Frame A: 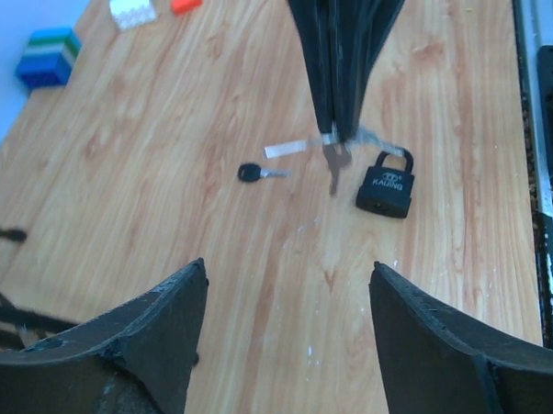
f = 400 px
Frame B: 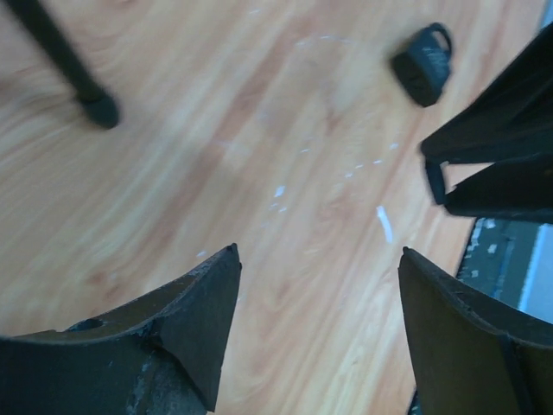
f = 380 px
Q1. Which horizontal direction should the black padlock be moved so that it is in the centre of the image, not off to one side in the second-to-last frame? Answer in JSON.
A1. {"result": "left"}

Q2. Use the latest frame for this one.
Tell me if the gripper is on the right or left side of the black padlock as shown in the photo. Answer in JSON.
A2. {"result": "left"}

